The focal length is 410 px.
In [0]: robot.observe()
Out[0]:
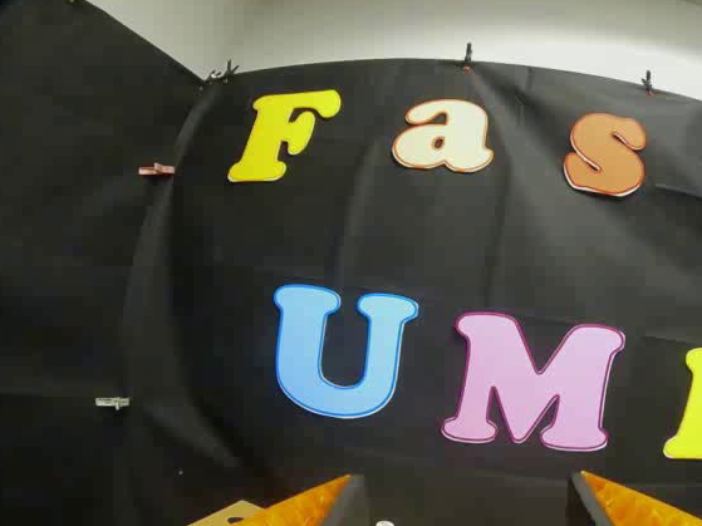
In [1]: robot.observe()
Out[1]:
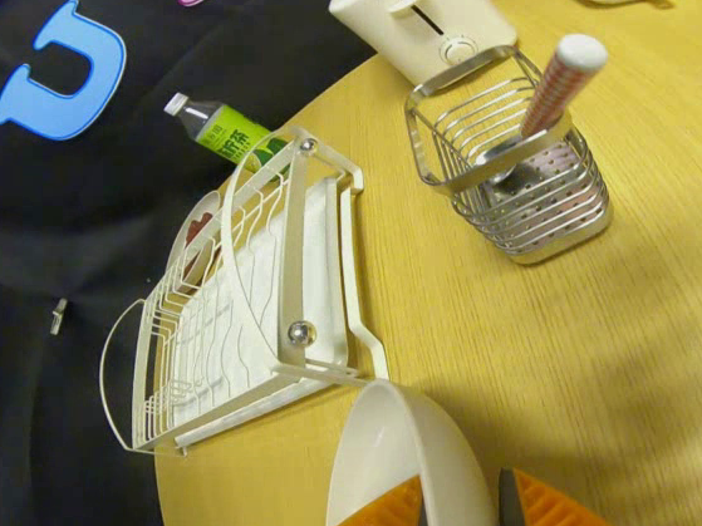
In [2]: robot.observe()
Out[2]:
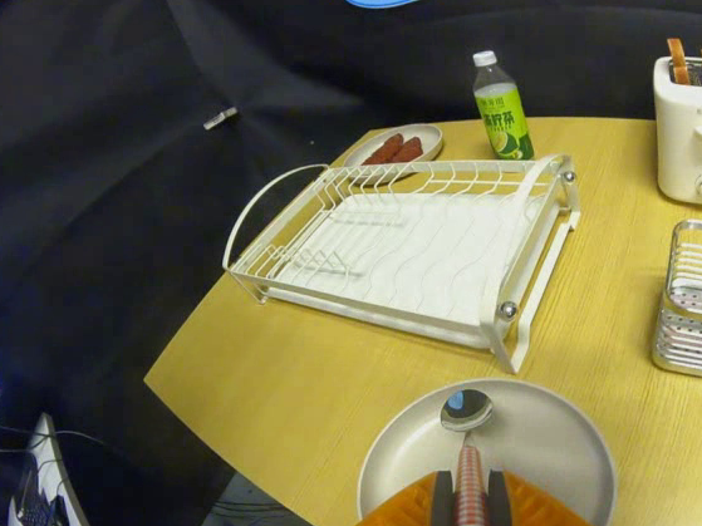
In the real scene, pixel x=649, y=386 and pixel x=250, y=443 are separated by 41 cm, point to point.
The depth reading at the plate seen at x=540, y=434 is 25 cm.
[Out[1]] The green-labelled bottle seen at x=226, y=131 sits 46 cm from the camera.
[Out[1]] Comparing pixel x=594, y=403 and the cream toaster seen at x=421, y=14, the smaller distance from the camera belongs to pixel x=594, y=403.
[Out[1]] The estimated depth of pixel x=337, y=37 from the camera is 61 cm.
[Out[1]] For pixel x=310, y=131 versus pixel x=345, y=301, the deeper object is pixel x=310, y=131.
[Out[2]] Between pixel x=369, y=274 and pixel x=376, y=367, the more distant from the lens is pixel x=369, y=274.
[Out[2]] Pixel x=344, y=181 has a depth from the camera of 67 cm.
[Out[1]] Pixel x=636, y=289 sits 17 cm from the camera.
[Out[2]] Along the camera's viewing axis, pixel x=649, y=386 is 24 cm out.
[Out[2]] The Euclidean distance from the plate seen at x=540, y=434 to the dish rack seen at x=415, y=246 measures 31 cm.
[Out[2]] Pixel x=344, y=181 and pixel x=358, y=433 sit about 46 cm from each other.
